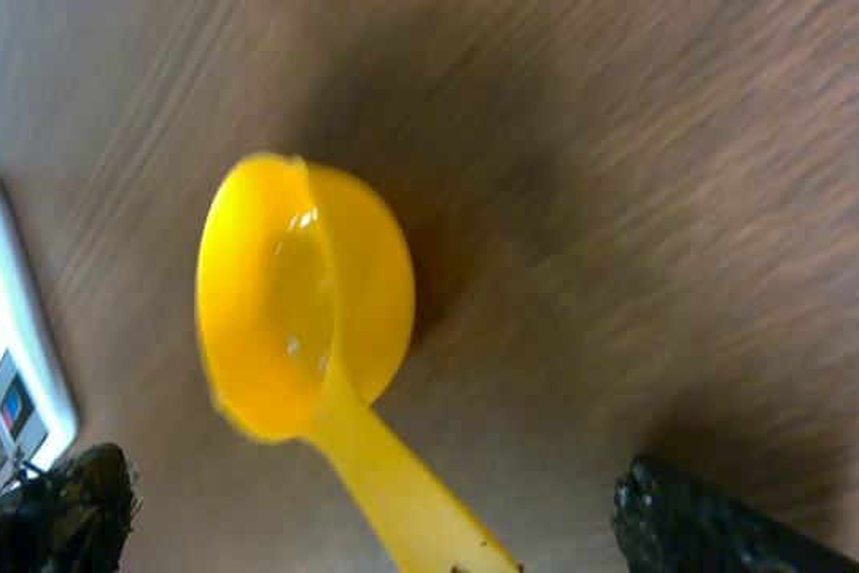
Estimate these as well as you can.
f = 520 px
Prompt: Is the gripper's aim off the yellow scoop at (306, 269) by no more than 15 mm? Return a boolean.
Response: false

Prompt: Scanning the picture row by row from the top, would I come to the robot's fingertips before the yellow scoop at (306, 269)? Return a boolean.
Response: false

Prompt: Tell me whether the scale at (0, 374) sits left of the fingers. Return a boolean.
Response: true

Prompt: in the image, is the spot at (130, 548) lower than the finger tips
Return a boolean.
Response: true

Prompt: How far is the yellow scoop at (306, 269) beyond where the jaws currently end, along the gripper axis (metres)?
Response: 0.058

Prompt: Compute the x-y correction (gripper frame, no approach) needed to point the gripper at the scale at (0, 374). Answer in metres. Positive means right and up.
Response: [-0.223, -0.101]

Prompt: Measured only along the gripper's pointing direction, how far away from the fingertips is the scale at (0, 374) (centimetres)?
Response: 17.7

